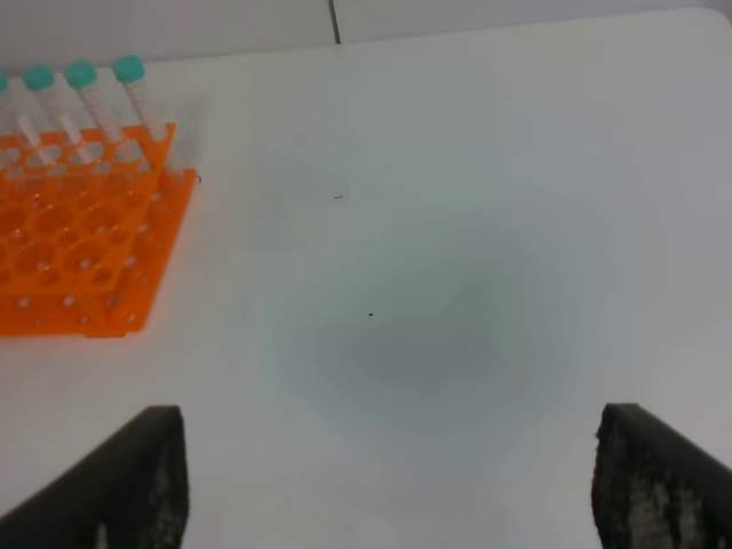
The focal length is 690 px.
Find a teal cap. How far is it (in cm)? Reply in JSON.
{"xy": [128, 68], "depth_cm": 49.6}
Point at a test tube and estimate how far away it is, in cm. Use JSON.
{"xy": [39, 79], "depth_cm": 50.2}
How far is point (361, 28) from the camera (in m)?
0.685
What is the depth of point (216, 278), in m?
0.511
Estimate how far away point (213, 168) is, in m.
0.597
